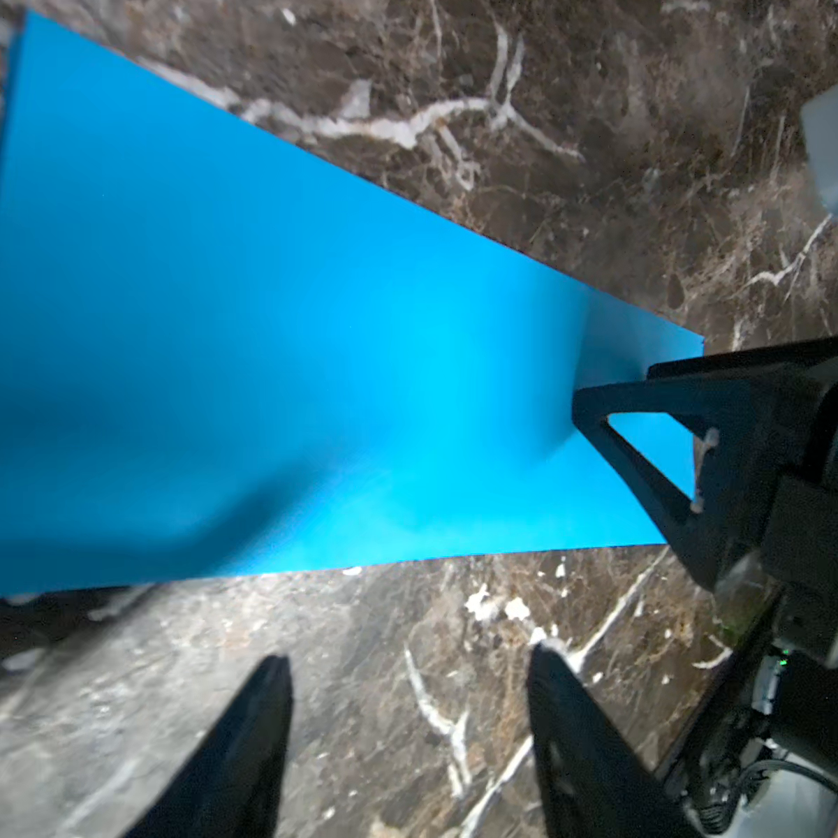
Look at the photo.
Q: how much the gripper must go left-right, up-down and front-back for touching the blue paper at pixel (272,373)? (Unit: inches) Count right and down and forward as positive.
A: (-1.4, -1.5, +2.1)
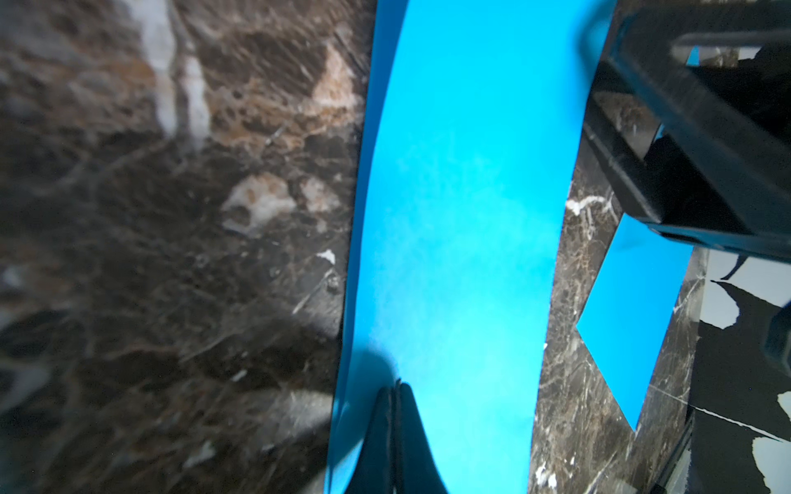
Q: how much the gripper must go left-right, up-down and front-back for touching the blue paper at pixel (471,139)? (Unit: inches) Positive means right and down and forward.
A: (+1.1, -2.9, +1.4)
